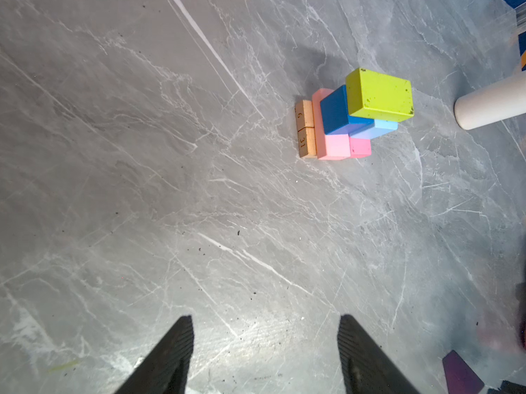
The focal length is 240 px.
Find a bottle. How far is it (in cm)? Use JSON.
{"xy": [518, 95], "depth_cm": 30.4}
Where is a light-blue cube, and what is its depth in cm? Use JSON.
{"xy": [378, 127], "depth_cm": 20.3}
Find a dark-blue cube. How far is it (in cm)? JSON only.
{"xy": [339, 123], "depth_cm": 19.7}
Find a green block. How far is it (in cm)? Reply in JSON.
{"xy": [378, 93], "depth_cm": 18.3}
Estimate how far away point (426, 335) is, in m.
0.302
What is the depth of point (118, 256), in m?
0.165
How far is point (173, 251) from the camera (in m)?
0.180
